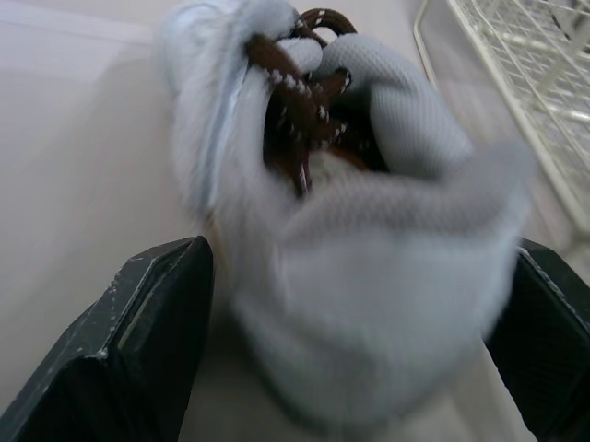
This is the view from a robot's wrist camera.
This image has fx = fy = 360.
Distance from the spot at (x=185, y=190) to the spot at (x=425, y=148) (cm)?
5.3 centimeters.
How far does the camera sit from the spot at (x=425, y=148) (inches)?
3.1 inches.
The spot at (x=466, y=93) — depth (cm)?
19.0 centimeters.
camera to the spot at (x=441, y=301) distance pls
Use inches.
2.4 inches.
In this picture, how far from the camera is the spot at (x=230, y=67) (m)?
0.077 meters.
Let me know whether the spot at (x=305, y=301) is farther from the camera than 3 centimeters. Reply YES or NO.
YES.
